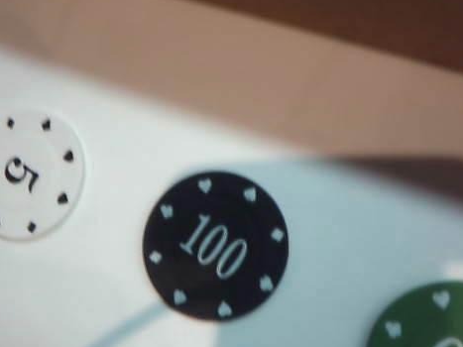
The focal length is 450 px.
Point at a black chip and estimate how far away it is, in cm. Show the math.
Pixel: (216, 237)
Endpoints: (215, 172), (215, 319)
Size in pixels = 319 - 172 = 147 px
True size ≈ 3.9 cm
Depth = focal length * true size / size in pixels = 450 * 3.9 / 147 = 11.9 cm
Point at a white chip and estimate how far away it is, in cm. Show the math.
Pixel: (25, 177)
Endpoints: (18, 239), (33, 112)
Size in pixels = sqrt((33 - 18)^2 + (239 - 112)^2) = 128 px
True size ≈ 3.8 cm
Depth = focal length * true size / size in pixels = 450 * 3.8 / 128 = 13.4 cm
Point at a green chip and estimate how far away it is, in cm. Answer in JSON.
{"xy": [437, 344], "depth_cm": 10.1}
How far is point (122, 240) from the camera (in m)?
0.126
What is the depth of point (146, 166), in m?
0.126
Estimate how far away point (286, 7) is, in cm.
11.9
